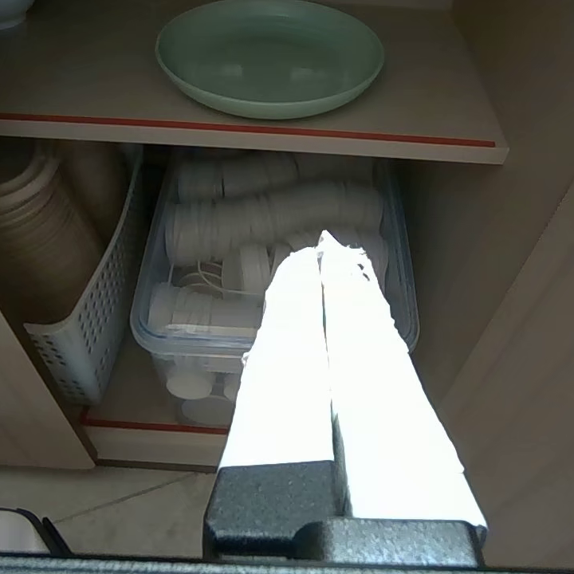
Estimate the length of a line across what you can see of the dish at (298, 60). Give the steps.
Physical size ≈ 19.7 cm
Endpoints: (157, 60), (384, 60)
Apparent size = 384 - 157 = 227 px
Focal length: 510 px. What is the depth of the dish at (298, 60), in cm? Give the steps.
Depth = focal length × physical size / apparent size = 510 × 19.7 / 227 = 44.3 cm
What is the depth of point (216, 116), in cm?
40.8
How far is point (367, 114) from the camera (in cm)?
41.8
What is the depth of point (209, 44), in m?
0.484
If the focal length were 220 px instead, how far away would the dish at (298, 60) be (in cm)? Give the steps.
Depth = focal length × physical size / apparent size = 220 × 19.7 / 227 = 19.1 cm
